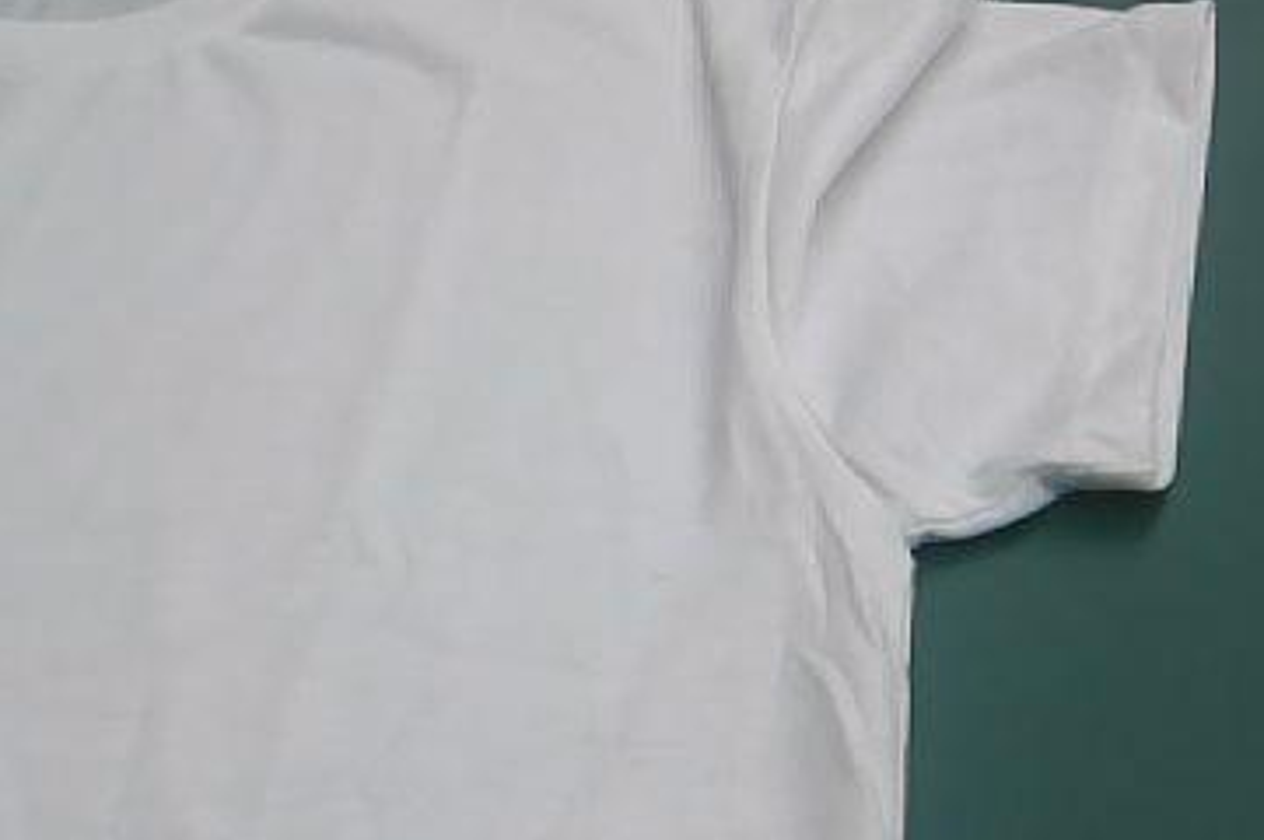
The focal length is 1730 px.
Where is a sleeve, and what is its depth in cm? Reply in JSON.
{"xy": [985, 162], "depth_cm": 45.1}
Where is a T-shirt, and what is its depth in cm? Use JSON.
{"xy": [355, 400], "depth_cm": 40.5}
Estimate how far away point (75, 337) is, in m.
0.413
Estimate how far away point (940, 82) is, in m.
0.470
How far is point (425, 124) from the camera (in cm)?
46.6
